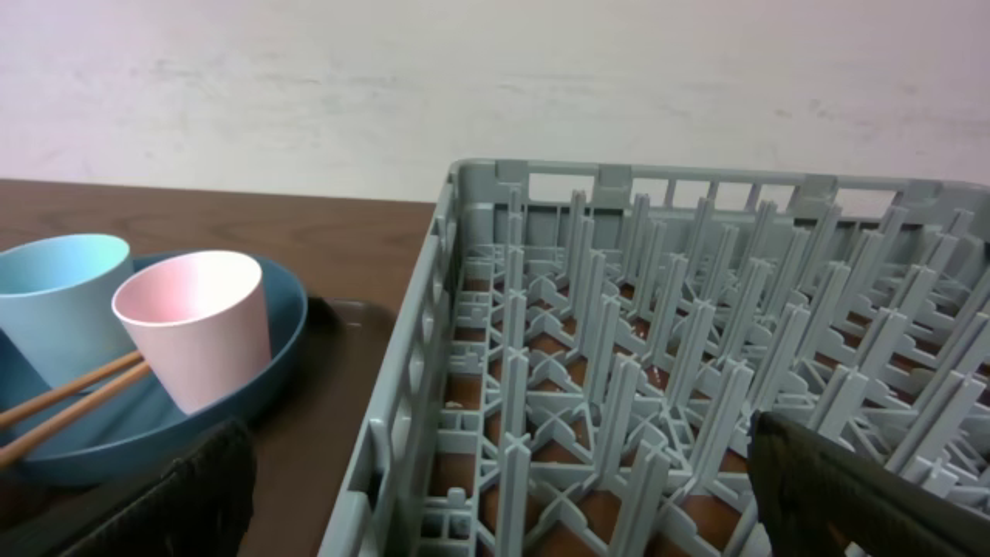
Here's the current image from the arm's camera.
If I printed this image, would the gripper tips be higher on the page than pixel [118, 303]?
no
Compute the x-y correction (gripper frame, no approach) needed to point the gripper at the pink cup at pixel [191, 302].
left by 18.7cm / down by 7.2cm
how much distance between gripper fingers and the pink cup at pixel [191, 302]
28.5cm
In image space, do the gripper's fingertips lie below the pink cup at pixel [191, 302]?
yes
